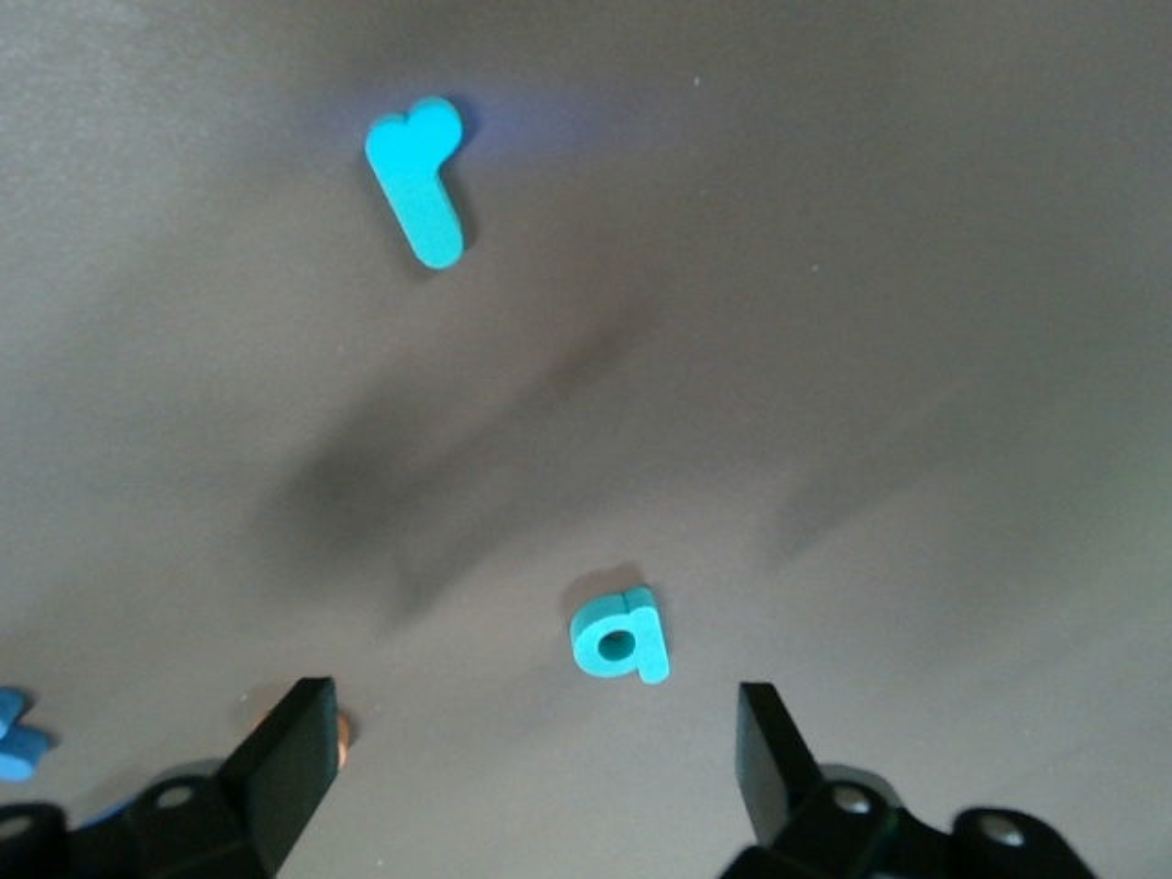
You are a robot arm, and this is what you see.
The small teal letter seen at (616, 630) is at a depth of 19.6 centimetres.
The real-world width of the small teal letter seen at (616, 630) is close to 2.4 centimetres.
